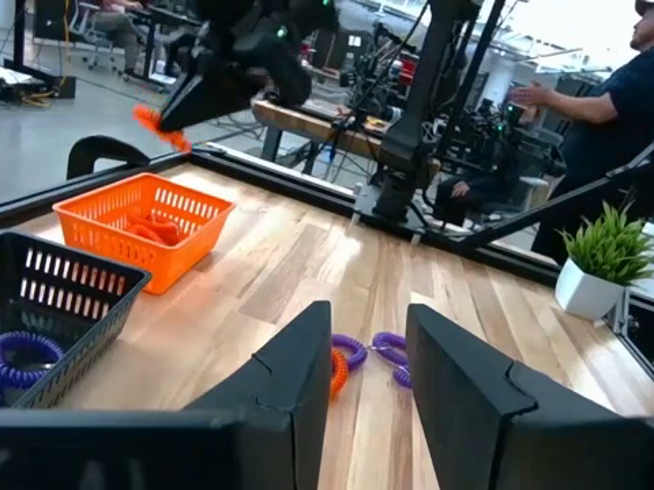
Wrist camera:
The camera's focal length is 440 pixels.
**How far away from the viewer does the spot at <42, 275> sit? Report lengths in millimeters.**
335 mm

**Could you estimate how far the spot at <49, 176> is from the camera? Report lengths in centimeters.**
238.4 cm

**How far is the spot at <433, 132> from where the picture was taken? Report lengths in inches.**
27.4 in

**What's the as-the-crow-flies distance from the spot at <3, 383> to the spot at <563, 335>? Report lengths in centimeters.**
59.0 cm

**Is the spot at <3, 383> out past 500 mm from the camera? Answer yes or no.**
No

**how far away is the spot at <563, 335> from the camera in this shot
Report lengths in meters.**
0.569 m

